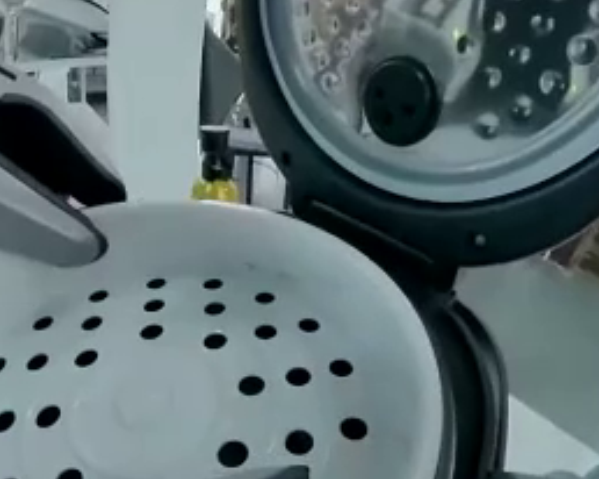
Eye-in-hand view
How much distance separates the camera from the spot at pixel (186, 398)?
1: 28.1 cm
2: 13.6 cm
2
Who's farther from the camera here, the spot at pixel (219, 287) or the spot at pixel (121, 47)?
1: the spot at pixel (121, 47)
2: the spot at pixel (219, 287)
1
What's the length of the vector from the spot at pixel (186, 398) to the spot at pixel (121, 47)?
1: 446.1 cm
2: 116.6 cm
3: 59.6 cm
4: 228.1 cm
2
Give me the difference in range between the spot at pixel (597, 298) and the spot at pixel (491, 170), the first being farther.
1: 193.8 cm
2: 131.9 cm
2
